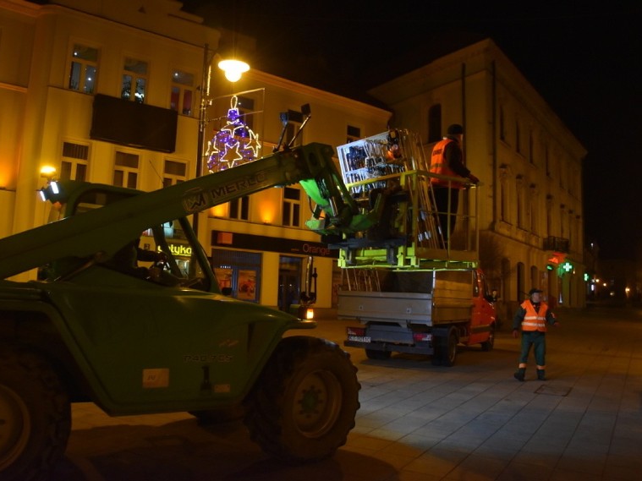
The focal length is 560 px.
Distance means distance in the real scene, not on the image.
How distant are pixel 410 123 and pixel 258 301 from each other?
1625cm

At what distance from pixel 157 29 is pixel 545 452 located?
20.9 m

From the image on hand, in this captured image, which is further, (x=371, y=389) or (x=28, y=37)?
(x=28, y=37)

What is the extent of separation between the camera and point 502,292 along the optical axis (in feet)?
111

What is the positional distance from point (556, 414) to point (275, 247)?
1987cm

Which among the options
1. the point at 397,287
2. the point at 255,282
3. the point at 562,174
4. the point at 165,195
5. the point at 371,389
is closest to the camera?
the point at 165,195

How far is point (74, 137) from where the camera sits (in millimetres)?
20139

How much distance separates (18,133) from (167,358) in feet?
61.9

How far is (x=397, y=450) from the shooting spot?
5.99 m

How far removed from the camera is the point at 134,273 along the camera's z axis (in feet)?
15.8

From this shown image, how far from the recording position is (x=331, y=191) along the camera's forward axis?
6.45 meters

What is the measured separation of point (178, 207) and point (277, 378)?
181 cm

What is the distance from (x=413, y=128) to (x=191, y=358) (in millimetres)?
32514

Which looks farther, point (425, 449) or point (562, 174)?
point (562, 174)

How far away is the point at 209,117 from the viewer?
79.1 feet

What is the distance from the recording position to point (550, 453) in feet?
19.8

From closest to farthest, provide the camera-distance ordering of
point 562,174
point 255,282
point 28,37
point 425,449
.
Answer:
point 425,449
point 28,37
point 255,282
point 562,174

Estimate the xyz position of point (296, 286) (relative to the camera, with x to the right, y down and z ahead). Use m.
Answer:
(-1.24, 2.31, 28.30)

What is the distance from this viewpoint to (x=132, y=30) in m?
21.1

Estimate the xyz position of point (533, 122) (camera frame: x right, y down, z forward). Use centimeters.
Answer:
(1504, -839, 3994)

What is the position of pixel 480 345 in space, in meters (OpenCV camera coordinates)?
(4.89, 3.23, 17.32)

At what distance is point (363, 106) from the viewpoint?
31005 mm
